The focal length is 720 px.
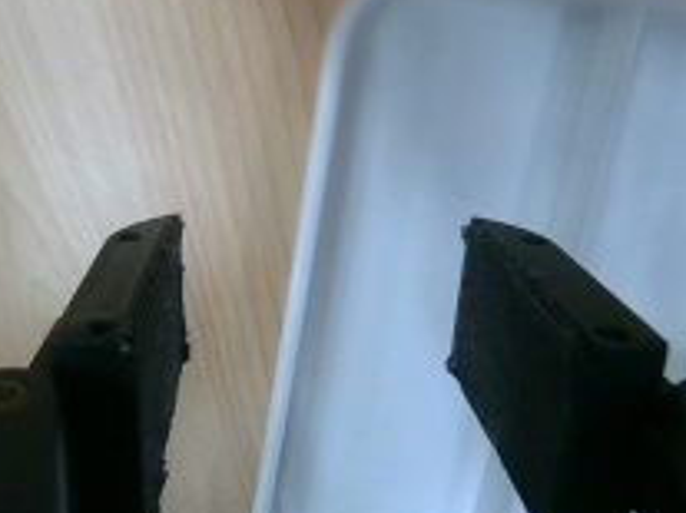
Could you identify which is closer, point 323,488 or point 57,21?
point 57,21

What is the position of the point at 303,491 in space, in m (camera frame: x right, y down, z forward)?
(-0.015, 0.085, 0.261)

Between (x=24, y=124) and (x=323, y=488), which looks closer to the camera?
(x=24, y=124)

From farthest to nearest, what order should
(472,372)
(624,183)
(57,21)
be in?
(624,183) > (57,21) > (472,372)

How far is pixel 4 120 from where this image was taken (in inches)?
8.60

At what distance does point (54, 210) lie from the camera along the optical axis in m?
0.228

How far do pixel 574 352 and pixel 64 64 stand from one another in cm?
19.1

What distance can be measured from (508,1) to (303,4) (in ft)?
0.198

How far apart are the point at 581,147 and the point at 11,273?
189mm

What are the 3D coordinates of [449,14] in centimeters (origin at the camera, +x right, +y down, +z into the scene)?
(3.1, -7.2, 21.8)

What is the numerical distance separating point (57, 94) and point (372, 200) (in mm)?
105

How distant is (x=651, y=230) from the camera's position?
242 millimetres

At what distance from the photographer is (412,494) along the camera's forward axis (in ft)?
0.868

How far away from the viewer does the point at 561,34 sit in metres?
0.222

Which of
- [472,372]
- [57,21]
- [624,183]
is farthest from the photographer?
[624,183]

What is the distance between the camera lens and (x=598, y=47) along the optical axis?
22.4cm

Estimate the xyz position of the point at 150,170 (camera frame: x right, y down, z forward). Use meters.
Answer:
(-0.062, -0.028, 0.226)

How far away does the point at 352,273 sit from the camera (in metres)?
0.240

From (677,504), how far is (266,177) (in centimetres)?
17.4

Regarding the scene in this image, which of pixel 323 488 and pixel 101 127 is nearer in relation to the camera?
pixel 101 127

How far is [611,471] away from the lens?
78mm

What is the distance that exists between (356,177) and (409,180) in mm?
17

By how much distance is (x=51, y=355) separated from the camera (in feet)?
0.225
